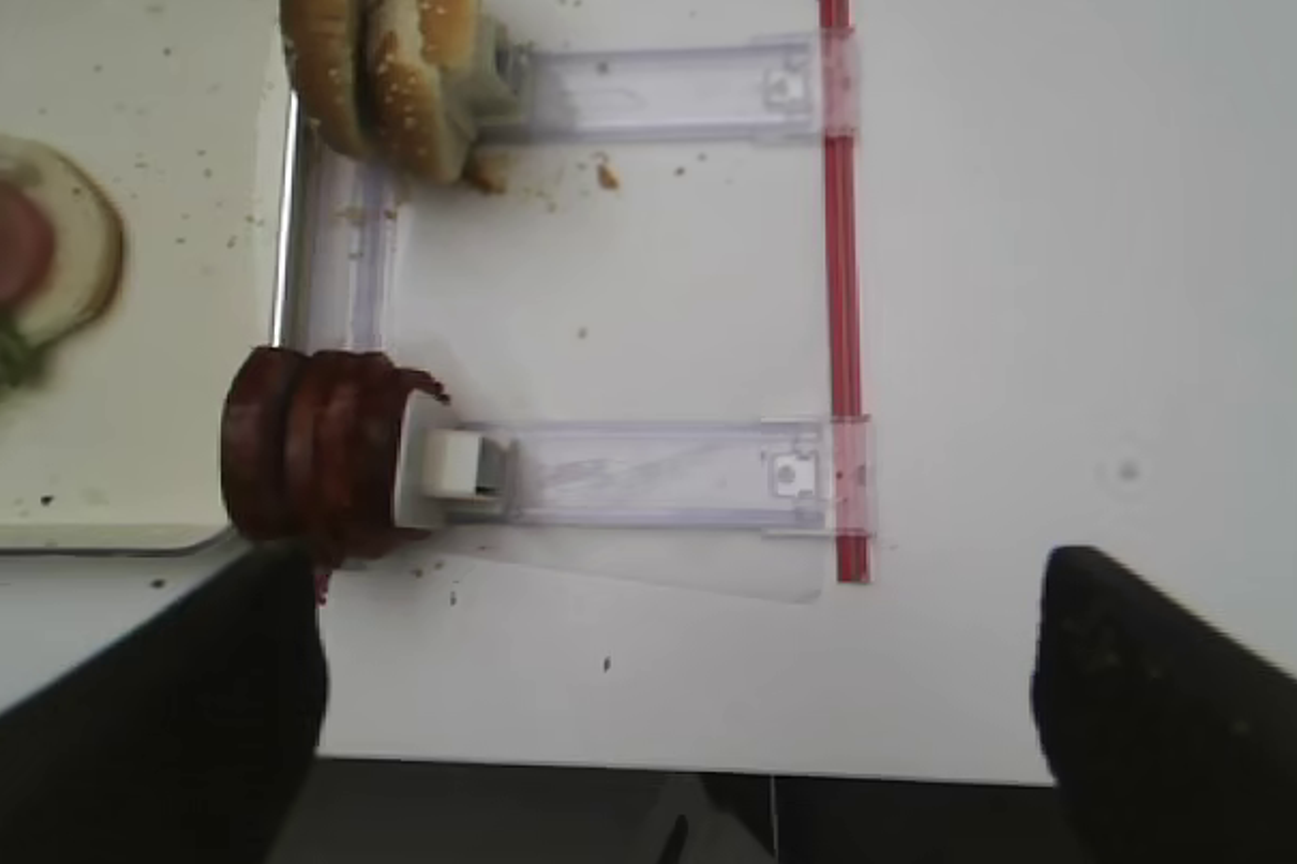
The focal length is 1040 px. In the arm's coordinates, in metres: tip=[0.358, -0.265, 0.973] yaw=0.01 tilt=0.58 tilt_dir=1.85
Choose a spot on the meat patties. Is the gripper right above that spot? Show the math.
Meat patties: pixel (314, 449)
Going straight down, the gripper lands at: (795, 562)
Offset right in the image ≈ -0.127 m
Offset up in the image ≈ 0.032 m
Image right, in the arm's axes = (cos(yaw), sin(yaw)) = (cos(0.01), sin(0.01)) = (1.000, 0.010)
Image up, in the arm's axes = (-sin(yaw), cos(yaw)) = (-0.010, 1.000)
Move = offset right * image right + offset up * image up = -0.127 * (1.000, 0.010) + 0.032 * (-0.010, 1.000) = (-0.127, 0.031) m
Goal = tip + move = (0.358, -0.265) + (-0.127, 0.031) = (0.231, -0.234) m
Distance to move = sqrt((-0.127)^2 + 0.031^2) = 0.131 m
Lined up (within 0.02 m)? 0.131 >= 0.02, so no
